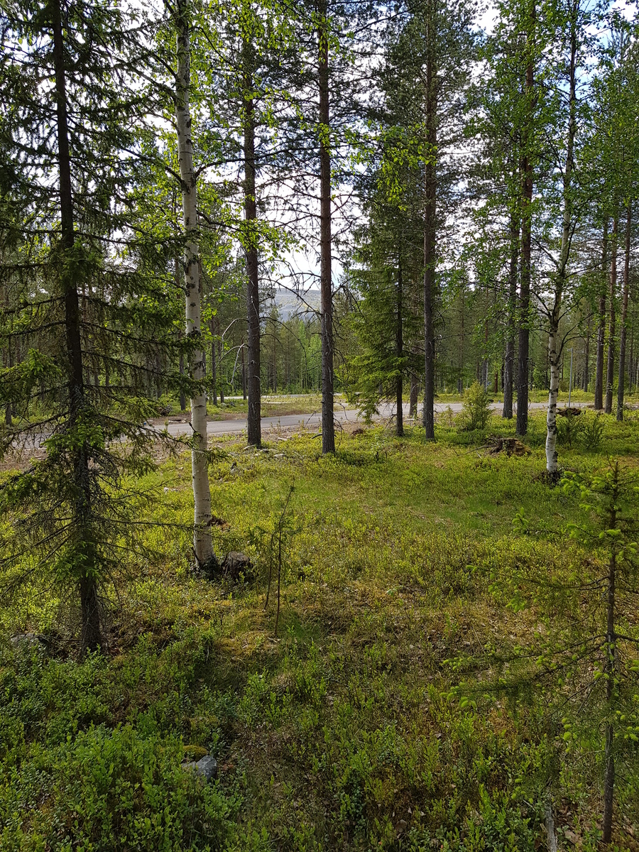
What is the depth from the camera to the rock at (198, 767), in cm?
331.8
